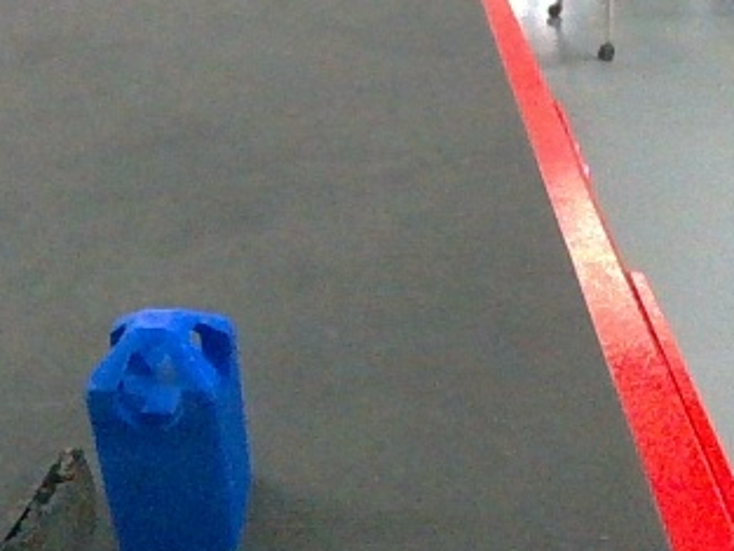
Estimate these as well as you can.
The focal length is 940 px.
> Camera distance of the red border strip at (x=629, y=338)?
48.6 cm
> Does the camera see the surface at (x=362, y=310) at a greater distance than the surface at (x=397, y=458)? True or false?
true
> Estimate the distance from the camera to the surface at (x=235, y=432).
34.9 cm
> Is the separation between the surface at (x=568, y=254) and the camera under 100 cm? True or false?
true
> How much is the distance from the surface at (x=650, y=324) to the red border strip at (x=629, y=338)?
1.8 cm
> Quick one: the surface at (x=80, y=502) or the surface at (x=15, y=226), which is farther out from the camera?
the surface at (x=15, y=226)
